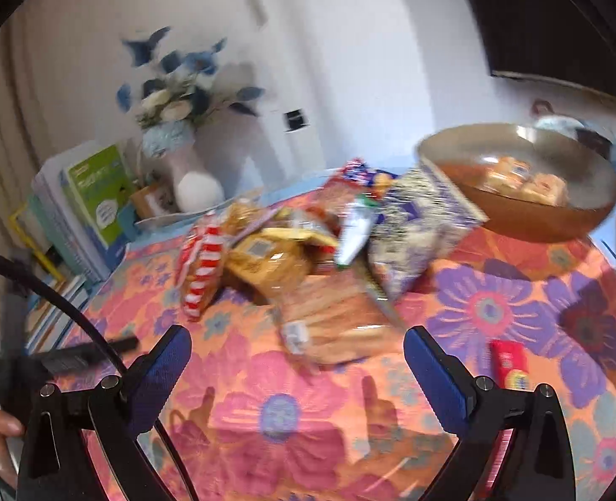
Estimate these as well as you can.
What's the spatial distance between the blue-and-white patterned bag at (x=415, y=233) and the red-and-white striped packet at (x=202, y=275), in centimetres? Digits only.
18.6
Looking at this photo, is the blue-and-white patterned bag at (x=415, y=233) or the yellow bag at (x=268, y=262) farther from where the picture was taken?
yellow bag
distance from camera to the red-and-white striped packet at (x=202, y=275), in centimetres? Digits only.
22.6
How much is the distance from the yellow bag at (x=268, y=262) to the flower-print tablecloth at (x=297, y=427), in centimetres? Digits only.
14.2
How much farther from the viewer is the spot at (x=179, y=133) than the flower-print tablecloth at (x=297, y=427), in centimetres? Digits only.
22.8
How far away does the spot at (x=336, y=107) sit from the point where this was shot, in centimetres? Digits only.
42.5
Say which is more distant from the camera: the spot at (x=315, y=145) or the spot at (x=380, y=215).
spot at (x=315, y=145)
For this image, determine the depth of the spot at (x=152, y=274). I need it in centimetres. Digits only.
36.3
